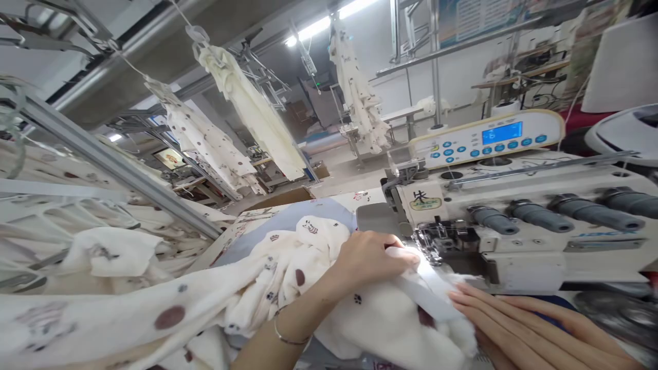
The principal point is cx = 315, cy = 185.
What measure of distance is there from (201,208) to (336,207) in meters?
0.709

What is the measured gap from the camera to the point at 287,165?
1.161 meters

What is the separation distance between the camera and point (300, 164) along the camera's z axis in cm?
119.0

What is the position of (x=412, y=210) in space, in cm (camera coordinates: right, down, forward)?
(12.5, 4.3, 20.8)

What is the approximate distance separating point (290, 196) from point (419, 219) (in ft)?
3.868

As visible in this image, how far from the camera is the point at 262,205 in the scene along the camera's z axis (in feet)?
4.441

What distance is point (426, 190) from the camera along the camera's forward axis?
19.6 centimetres

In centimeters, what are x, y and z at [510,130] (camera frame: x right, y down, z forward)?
(26.2, -9.8, 21.5)

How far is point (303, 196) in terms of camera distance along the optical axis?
131.6cm

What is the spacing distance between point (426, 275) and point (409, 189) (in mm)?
146

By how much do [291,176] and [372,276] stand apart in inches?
42.74

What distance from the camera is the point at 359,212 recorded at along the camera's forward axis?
0.381 m

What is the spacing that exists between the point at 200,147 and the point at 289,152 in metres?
0.687

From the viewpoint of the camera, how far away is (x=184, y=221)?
2.594ft

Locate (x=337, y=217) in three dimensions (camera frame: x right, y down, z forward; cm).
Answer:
(7.6, 14.4, 55.5)

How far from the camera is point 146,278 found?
313mm

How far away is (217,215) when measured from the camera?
90.0 centimetres
